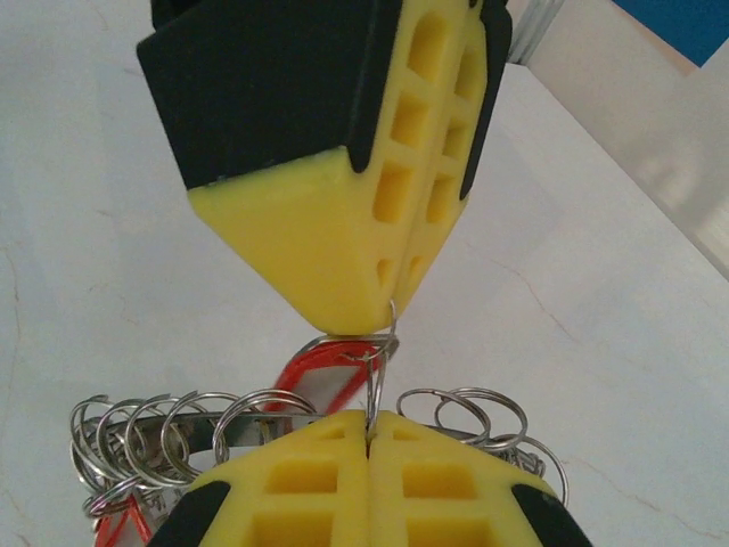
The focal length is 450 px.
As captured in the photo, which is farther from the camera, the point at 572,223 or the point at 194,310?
the point at 572,223

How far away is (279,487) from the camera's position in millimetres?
70

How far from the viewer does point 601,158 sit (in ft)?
1.95

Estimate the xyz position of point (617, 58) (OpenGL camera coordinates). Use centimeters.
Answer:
(36.0, 30.2, -62.3)

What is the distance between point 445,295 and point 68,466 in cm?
25.2

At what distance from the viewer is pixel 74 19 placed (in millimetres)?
411

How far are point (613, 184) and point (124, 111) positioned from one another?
1.785ft

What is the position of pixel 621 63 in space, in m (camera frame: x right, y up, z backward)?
(0.362, 0.293, -0.619)

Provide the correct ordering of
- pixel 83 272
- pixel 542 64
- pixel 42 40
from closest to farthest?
1. pixel 83 272
2. pixel 42 40
3. pixel 542 64

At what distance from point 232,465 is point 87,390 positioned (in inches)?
7.65

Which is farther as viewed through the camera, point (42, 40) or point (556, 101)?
point (556, 101)

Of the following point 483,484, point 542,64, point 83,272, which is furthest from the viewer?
point 542,64

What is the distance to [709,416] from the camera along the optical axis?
0.35 meters

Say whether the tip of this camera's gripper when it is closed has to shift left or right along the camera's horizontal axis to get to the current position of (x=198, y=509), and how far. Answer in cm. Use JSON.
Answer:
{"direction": "left", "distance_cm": 2.3}

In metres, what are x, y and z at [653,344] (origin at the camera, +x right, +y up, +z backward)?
(0.252, -0.062, -0.385)

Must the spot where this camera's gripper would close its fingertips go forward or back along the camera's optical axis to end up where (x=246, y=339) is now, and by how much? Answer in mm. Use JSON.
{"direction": "forward", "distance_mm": 173}

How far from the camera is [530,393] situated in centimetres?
30.9

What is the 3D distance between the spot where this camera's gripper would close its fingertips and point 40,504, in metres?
0.18

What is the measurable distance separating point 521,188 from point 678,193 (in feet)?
0.81

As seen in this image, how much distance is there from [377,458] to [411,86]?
0.06 meters

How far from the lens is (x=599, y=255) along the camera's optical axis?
17.51 inches

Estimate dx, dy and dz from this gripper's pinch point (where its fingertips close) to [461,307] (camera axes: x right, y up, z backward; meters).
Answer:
(0.074, 0.008, -0.246)

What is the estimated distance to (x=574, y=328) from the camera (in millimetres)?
366

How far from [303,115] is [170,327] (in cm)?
22.3

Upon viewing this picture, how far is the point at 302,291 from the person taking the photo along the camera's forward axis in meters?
0.08

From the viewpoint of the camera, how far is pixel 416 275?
0.09 meters

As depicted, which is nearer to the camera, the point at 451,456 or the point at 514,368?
the point at 451,456
